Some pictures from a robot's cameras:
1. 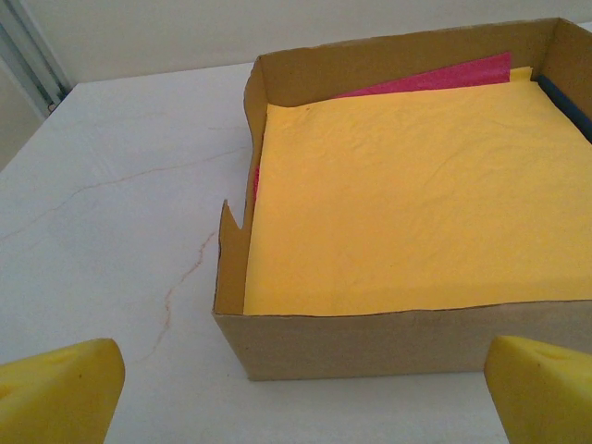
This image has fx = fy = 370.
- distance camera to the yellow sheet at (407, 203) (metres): 0.202
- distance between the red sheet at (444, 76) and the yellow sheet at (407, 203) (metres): 0.126
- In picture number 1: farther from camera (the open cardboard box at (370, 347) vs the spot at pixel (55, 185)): spot at pixel (55, 185)
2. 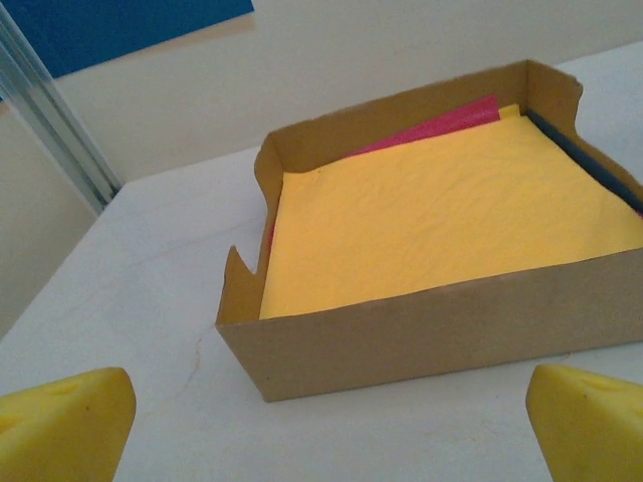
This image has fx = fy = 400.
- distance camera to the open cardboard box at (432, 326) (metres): 0.154
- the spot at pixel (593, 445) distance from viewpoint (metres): 0.072
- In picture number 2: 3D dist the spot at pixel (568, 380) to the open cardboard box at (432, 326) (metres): 0.075
